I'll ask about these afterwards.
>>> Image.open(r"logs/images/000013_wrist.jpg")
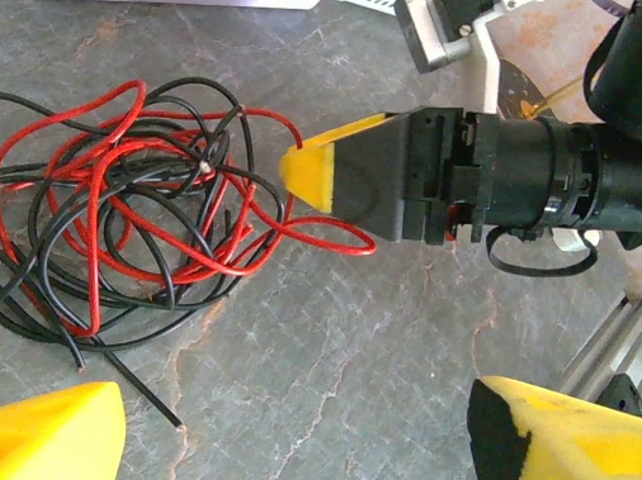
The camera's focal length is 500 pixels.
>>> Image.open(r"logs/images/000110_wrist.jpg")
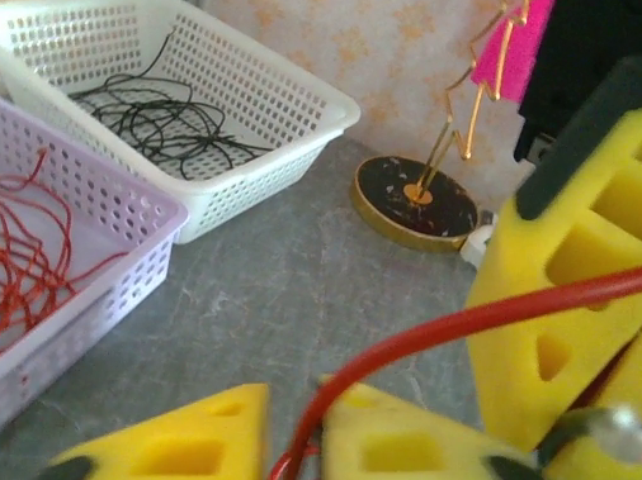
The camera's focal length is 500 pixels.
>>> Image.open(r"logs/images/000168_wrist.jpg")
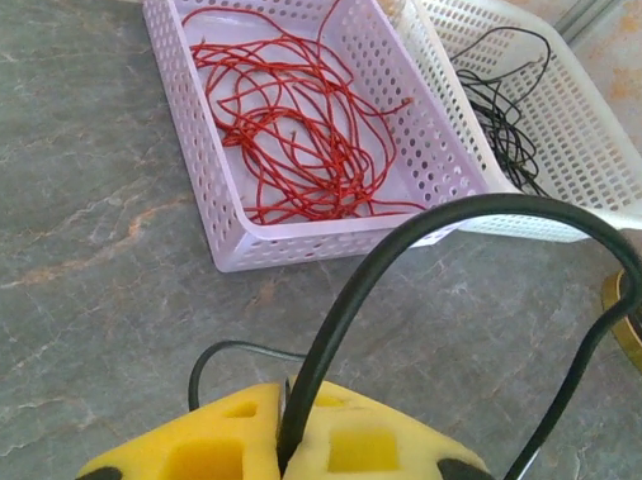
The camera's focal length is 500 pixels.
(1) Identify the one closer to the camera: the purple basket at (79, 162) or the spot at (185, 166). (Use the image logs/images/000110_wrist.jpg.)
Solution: purple basket at (79, 162)
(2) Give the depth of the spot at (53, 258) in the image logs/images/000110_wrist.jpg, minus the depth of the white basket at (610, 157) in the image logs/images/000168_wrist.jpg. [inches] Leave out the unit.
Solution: -8
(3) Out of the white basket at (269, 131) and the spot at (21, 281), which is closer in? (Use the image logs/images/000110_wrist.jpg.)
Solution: spot at (21, 281)
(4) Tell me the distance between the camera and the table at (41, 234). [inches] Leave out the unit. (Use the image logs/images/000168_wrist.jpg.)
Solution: 13
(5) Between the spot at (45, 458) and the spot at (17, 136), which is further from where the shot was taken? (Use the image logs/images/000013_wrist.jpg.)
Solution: spot at (17, 136)
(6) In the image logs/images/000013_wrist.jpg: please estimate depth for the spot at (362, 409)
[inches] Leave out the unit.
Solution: 12
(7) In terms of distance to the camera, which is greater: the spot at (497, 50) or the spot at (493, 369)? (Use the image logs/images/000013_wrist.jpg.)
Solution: spot at (497, 50)
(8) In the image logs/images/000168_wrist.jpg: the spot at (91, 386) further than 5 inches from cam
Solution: Yes
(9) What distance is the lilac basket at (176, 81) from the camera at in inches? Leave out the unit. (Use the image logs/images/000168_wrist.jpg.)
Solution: 17
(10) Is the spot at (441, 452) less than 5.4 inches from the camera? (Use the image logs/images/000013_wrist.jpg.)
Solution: No
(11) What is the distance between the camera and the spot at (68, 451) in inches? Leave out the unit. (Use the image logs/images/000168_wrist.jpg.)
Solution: 11
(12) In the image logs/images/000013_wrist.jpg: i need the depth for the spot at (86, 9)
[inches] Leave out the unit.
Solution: 11
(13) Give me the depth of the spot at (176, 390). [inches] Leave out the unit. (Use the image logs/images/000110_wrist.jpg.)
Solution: 14
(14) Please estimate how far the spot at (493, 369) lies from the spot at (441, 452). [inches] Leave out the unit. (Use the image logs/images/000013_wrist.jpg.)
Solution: 4
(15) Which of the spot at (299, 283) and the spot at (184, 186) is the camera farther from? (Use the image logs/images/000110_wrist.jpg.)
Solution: spot at (299, 283)
